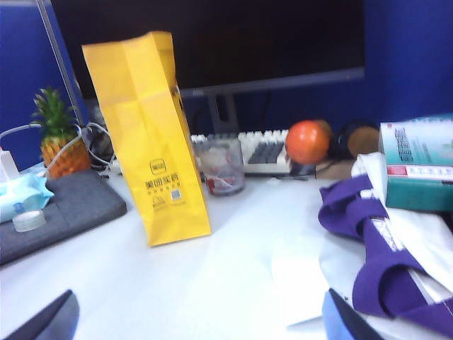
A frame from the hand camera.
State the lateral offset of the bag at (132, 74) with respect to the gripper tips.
Left 11.6 centimetres.
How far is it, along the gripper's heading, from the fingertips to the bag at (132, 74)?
Around 32.7 centimetres.
